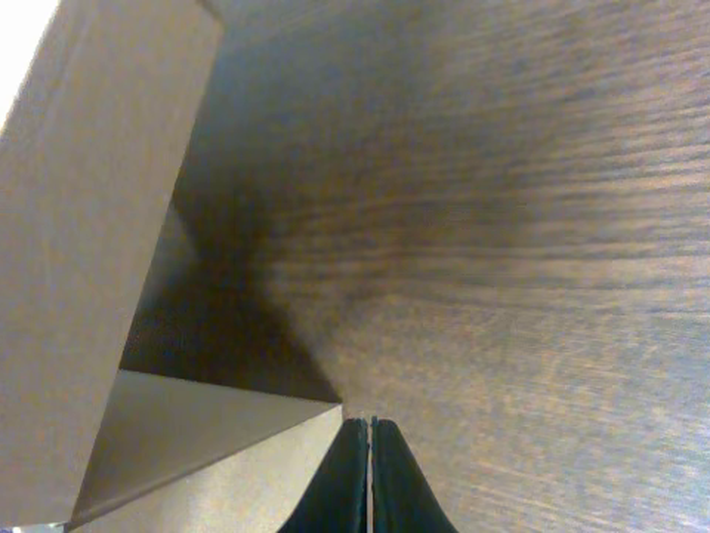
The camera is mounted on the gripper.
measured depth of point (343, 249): 183 millimeters
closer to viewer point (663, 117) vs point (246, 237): point (663, 117)
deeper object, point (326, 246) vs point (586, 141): point (326, 246)
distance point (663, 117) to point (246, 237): 161 millimeters
